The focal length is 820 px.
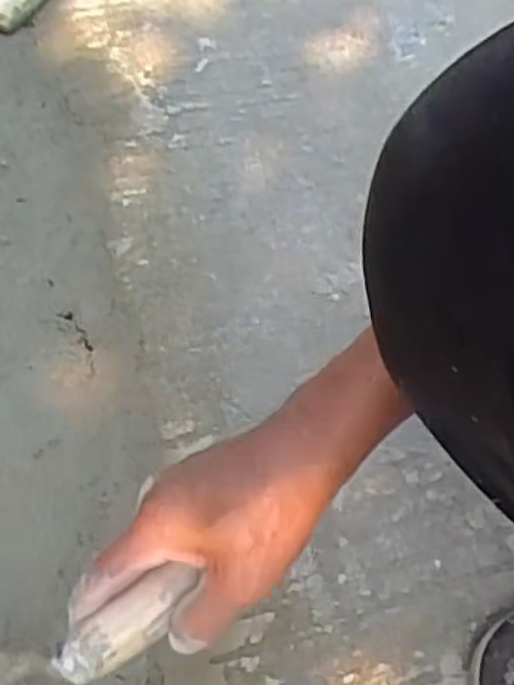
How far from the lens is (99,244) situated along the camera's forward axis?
2.273 feet

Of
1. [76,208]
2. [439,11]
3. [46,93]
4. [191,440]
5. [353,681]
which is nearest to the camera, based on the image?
[353,681]

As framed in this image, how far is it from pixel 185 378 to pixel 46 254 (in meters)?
0.17

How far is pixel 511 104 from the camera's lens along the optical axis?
19.6cm

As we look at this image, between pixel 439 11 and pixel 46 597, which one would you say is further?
pixel 439 11

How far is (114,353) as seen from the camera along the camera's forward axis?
2.077 ft

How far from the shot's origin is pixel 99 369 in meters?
0.62

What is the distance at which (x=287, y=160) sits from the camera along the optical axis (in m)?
0.75

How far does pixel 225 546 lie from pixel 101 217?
40.0cm

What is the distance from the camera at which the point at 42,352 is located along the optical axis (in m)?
0.63

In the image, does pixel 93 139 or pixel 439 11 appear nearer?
pixel 93 139

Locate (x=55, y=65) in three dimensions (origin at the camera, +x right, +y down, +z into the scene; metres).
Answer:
(-0.191, -0.261, 0.804)

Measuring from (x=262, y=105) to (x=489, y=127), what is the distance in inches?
24.21

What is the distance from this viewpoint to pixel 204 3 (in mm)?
869

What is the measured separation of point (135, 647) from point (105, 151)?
1.567 feet

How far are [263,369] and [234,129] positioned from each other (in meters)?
0.26

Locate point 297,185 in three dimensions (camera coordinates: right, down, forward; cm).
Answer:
(3.6, -13.8, 73.6)

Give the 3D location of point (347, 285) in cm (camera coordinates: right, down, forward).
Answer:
(7.5, -4.6, 67.5)

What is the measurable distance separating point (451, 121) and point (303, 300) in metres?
0.46

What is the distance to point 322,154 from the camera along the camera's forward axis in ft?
2.48

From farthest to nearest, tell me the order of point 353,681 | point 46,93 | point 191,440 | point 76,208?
point 46,93
point 76,208
point 191,440
point 353,681

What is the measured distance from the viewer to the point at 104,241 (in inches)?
27.35

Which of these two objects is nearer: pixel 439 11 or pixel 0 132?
pixel 0 132
